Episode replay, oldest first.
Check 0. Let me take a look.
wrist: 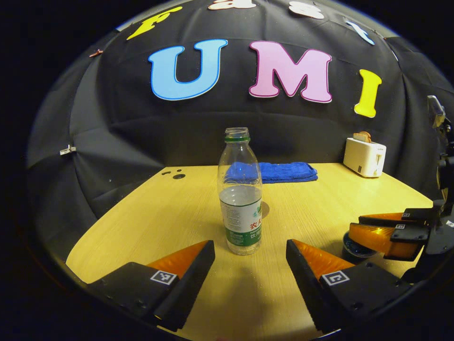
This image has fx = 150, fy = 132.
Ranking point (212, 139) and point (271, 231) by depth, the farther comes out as point (212, 139).
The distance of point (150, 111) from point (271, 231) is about 65.7 cm.
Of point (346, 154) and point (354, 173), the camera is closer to point (354, 173).
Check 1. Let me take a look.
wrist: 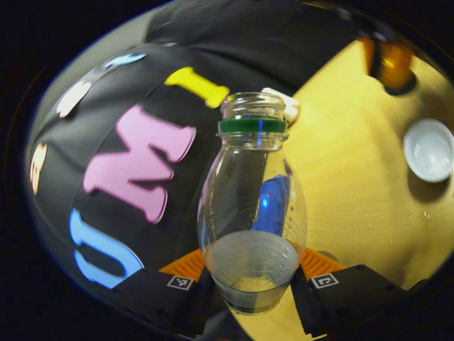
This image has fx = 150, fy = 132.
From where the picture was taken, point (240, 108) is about 7.4 cm away.
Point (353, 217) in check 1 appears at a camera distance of 14.2 cm.
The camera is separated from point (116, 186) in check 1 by 38.7 cm.
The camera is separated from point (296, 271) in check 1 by 7.1 cm.
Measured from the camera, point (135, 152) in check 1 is 43.2 cm away.
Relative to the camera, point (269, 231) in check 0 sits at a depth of 28.3 cm.
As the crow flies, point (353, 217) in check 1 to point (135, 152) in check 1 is 57.1 cm.
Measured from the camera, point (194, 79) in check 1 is 50.1 cm away.
